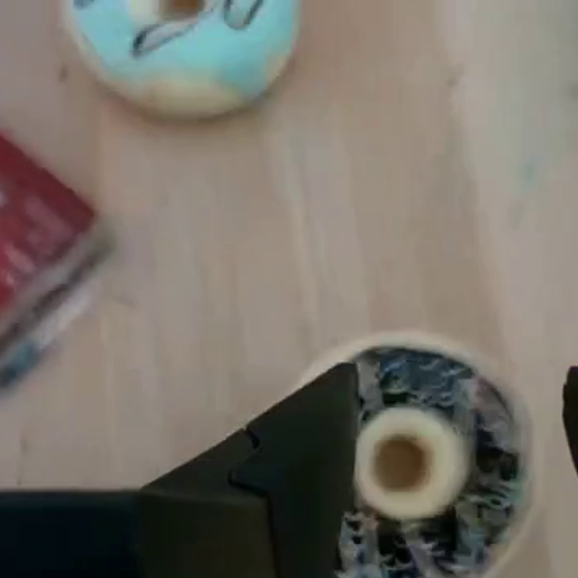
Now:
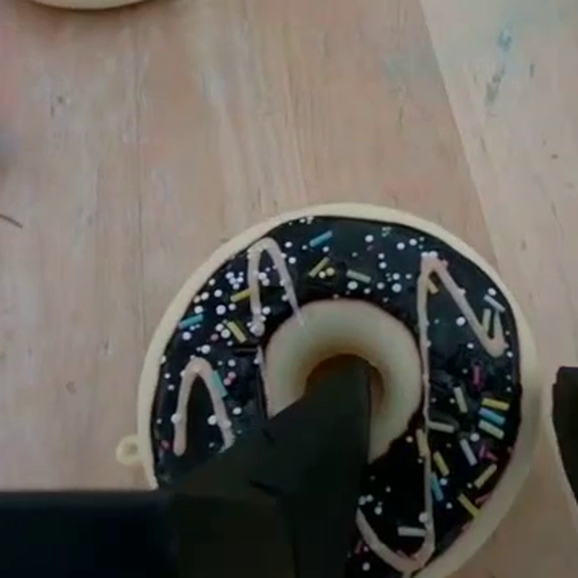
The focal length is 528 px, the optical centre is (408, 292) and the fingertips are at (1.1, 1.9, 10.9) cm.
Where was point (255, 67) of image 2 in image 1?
[325, 177]
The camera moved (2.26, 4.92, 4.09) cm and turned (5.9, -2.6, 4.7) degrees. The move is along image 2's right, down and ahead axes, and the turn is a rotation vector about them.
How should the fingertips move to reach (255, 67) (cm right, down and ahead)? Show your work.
In image 1: (325, 177)
Lens distortion: small
Corrected for the turn = (325, 177) rotated by (-5.9, 2.6, -4.7) degrees = (344, 239)
Shift in y = 239 - 67 = 172 px
Pixels from centre = 239 - 292 = -53 px
Depth = (focal length * move down - pixels from centre * move ahead) / shift = (528 * 4.92 - (-53) * 4.09) / 172 = (2597.76 - (-216.77)) / 172 = 2814.53 / 172 = 16.4 cm
Right of the camera = (x - centre x) * depth / focal length = (255 - 408) * 16.4 / 528 = -4.8 cm
Down from the camera = (y - centre y) * depth / focal length = (67 - 292) * 16.4 / 528 = -7.0 cm
Offset = (right, down, depth) - fingertips = (-4.8, -7.0, 16.4) - (1.1, 1.9, 10.9) = (-5.9, -8.9, 5.5) cm
Between the fingers? no
